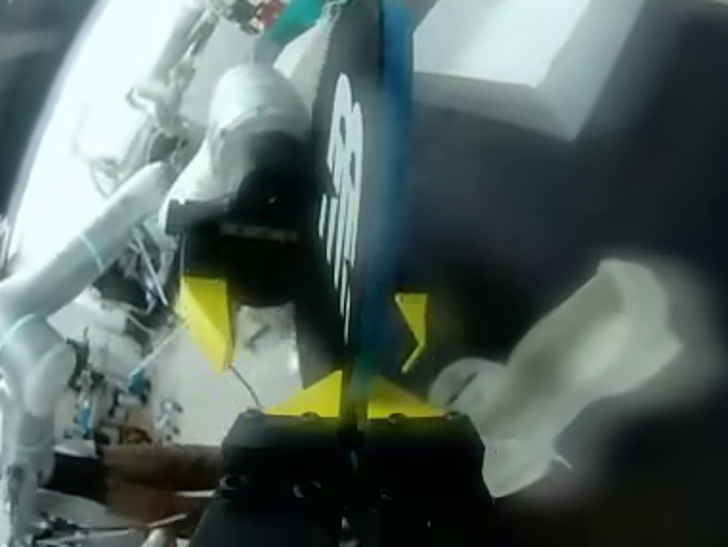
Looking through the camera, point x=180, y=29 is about 49.9 inches away.
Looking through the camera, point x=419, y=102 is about 29.0 inches away.
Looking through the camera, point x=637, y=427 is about 10.9 inches away.
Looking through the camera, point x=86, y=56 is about 121.4 inches away.
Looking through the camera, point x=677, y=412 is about 9.9 inches away.
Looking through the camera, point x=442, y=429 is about 3.6 inches away.
